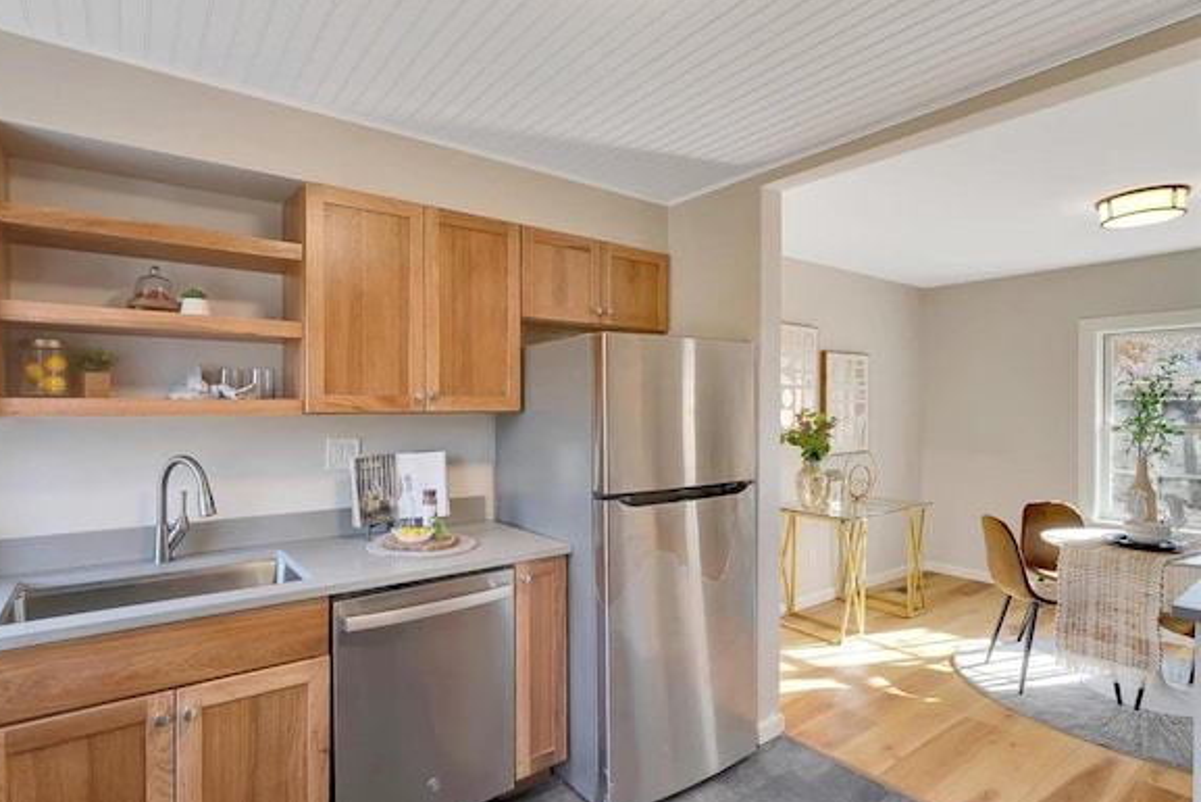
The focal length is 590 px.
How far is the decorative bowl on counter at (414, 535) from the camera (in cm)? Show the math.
Edges: (390, 532), (433, 532)
Actual span: about 14.6 cm
Apparent span = 433 - 390 = 43 px
Depth = focal length * actual span / apparent span = 590 * 14.6 / 43 = 200.3 cm
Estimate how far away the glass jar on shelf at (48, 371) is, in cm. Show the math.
Edges: (45, 337), (45, 397)
Actual span: about 16.9 cm
Apparent span = 397 - 337 = 60 px
Depth = focal length * actual span / apparent span = 590 * 16.9 / 60 = 166.2 cm
